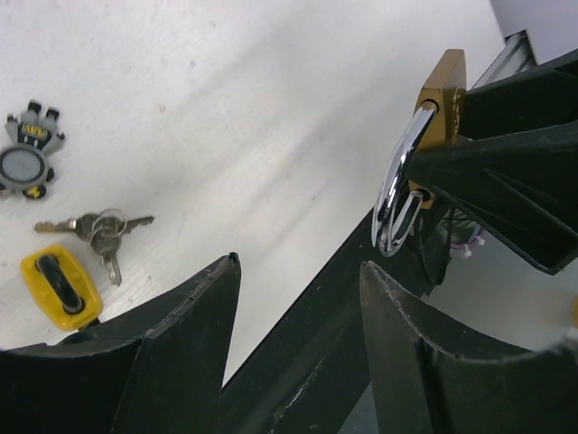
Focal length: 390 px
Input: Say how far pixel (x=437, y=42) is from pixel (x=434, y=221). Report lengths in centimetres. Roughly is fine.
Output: 22
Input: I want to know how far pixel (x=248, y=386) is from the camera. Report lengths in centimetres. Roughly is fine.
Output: 33
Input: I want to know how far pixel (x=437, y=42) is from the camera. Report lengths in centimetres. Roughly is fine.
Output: 46
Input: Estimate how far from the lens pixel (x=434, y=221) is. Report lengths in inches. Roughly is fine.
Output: 18
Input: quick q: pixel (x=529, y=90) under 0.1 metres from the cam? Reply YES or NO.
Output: NO
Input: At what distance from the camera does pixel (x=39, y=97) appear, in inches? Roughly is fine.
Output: 10
